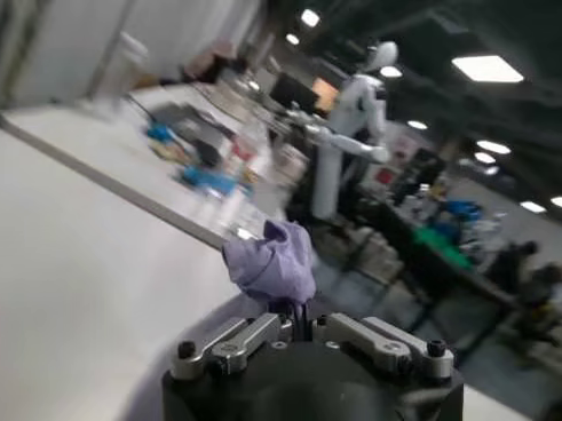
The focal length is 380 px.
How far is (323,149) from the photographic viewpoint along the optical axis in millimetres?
2148

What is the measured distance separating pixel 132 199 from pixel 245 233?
0.220m

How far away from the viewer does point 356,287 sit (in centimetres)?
309.7

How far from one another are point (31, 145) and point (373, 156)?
5.431ft

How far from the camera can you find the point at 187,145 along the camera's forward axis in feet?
3.451

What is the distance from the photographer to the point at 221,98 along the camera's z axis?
2.201 m

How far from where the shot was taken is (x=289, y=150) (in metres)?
0.701

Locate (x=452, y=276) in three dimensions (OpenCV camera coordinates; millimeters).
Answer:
(973, 373, 2124)

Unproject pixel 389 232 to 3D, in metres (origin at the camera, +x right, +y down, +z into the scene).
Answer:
(0.824, 0.169, 2.856)

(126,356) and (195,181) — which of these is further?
(195,181)

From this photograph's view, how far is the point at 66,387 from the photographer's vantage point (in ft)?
0.994

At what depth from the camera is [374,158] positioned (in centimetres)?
200.4

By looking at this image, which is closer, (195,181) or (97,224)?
(97,224)

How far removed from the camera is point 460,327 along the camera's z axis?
91.08 inches

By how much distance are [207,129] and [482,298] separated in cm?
184.7

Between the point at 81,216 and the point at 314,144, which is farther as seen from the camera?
the point at 314,144

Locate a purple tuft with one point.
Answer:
(274, 263)

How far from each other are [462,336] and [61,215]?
2453mm
